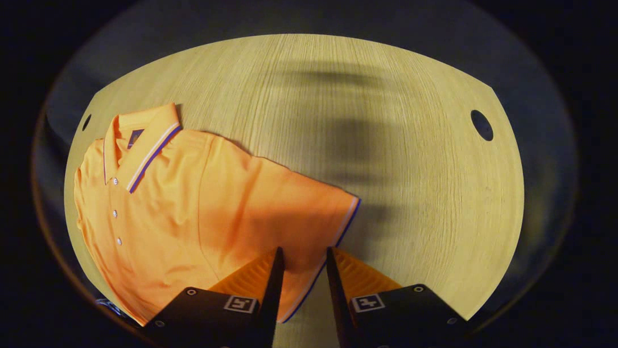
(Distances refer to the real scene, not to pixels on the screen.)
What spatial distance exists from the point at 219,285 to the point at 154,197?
0.424ft

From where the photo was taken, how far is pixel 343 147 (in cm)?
15.9

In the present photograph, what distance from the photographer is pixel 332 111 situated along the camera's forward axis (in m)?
0.17

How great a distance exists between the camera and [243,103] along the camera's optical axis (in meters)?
0.17

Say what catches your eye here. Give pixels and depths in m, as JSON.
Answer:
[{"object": "orange shirt", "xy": [186, 208], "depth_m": 0.136}, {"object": "sleeve hem", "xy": [344, 222], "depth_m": 0.143}, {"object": "wooden table", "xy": [402, 151], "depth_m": 0.160}]

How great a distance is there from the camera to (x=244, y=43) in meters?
0.20

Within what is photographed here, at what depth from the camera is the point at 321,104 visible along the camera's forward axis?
6.68 inches

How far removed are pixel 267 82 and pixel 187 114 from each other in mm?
101

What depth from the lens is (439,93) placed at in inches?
7.31

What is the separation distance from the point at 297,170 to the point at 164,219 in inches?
5.58

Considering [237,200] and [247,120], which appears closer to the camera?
[237,200]

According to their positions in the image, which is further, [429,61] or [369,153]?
[429,61]

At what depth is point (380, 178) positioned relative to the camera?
15.3 cm

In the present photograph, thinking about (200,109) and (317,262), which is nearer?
(317,262)

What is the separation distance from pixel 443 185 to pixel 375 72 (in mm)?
172

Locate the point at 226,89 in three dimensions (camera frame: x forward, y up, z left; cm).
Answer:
(17.4, 11.0, 9.4)

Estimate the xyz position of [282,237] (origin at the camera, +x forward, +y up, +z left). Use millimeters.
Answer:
(139, -59, 21)

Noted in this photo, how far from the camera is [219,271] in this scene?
12.6 centimetres
